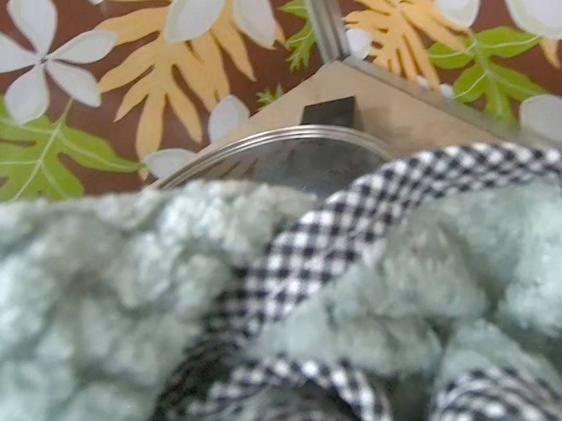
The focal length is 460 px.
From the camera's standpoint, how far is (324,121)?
551 mm

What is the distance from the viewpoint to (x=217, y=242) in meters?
0.07

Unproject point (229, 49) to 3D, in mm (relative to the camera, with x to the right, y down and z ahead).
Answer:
(-71, -225, 696)

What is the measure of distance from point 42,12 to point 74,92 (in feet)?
0.31

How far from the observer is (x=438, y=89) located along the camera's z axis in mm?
609

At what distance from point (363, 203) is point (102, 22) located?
0.62 m

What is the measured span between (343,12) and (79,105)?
0.39 m

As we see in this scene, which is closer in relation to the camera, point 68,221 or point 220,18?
point 68,221

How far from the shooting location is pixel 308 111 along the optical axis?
0.58m

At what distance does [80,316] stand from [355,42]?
73.4cm

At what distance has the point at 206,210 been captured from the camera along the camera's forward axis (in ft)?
0.23

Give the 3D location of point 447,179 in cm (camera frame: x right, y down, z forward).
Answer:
(2.6, -0.4, 6.8)

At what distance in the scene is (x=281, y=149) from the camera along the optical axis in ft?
1.61

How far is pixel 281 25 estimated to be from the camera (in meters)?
0.72

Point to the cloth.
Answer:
[156, 321]

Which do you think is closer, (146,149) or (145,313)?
(145,313)

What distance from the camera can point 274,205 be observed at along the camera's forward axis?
7.0cm

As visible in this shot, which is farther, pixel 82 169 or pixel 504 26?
pixel 82 169
